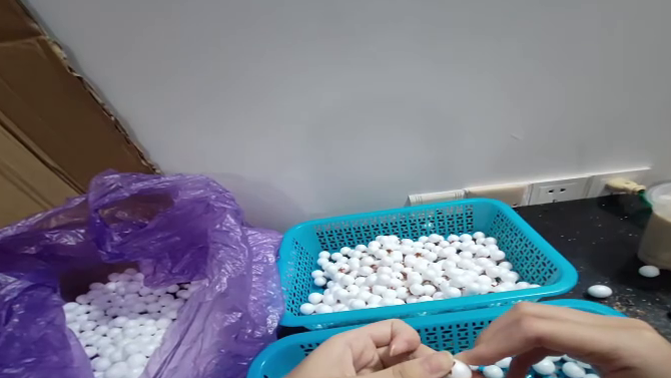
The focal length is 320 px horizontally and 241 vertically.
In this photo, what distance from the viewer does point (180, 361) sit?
0.628 ft

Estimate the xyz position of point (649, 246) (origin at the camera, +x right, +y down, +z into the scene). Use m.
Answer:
(0.334, 0.078, 0.300)

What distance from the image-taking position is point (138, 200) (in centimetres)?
43.3

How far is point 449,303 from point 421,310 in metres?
0.03

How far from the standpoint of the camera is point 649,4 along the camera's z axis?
45.4 centimetres

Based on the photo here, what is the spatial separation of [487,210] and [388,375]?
1.068 feet

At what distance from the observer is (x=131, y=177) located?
0.38m

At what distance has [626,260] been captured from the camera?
0.32 m

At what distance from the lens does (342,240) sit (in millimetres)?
430

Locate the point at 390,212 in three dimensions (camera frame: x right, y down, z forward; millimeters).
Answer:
(74, 41, 423)

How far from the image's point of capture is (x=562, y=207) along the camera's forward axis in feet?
1.51

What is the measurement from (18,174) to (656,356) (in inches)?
24.04

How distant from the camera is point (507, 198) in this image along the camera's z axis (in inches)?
18.40

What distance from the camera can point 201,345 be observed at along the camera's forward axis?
0.649ft

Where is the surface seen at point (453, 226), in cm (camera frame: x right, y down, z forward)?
(15.9, 6.7, 41.7)

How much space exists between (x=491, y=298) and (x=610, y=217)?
11.31 inches

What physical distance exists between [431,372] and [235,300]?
147mm
